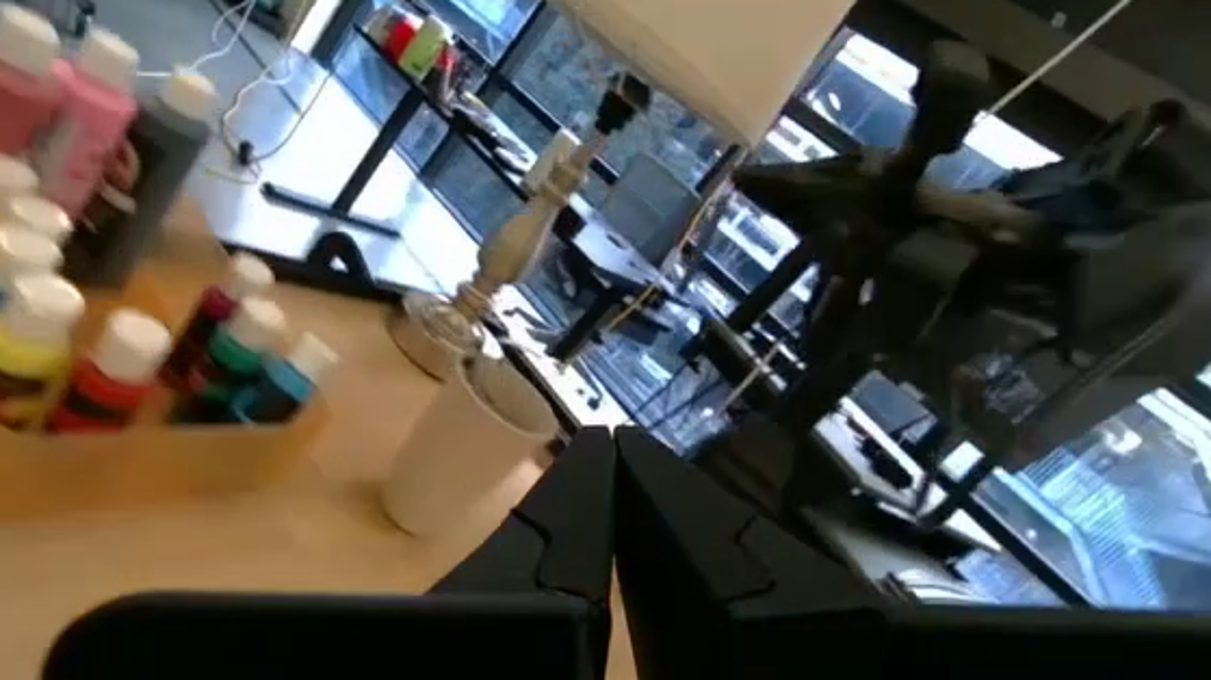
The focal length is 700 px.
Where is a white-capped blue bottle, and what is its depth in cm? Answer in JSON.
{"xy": [267, 403], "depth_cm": 41.4}
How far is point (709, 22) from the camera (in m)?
0.55
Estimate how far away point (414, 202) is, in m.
4.07
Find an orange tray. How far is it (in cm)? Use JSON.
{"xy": [3, 475], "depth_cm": 29.8}
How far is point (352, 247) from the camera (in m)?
0.74
